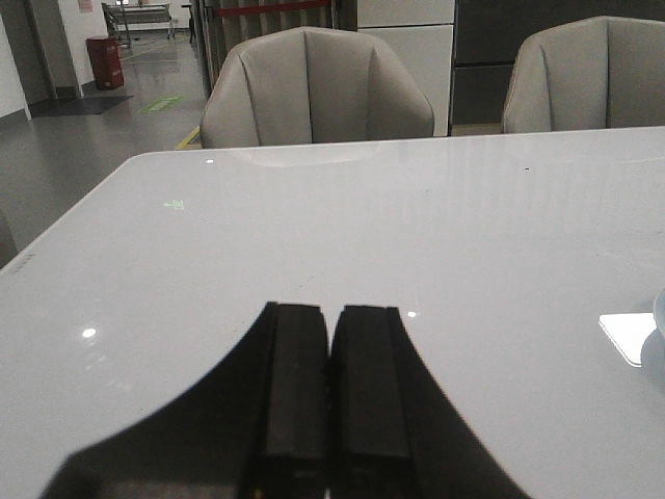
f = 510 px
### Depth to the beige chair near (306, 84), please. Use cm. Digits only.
113.0

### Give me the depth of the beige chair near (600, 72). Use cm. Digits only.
103.1

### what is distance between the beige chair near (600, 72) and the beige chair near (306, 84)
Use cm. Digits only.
60.4

